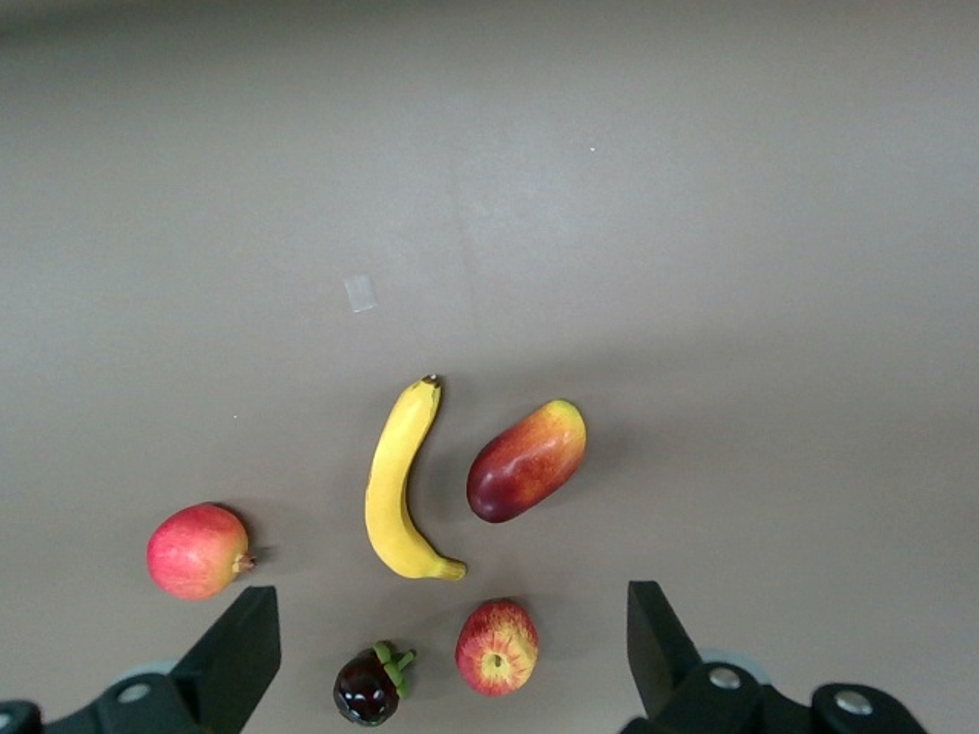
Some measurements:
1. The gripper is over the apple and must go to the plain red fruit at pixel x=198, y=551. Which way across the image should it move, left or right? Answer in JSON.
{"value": "left"}
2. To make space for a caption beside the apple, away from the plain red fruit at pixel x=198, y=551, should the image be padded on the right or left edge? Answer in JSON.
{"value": "right"}
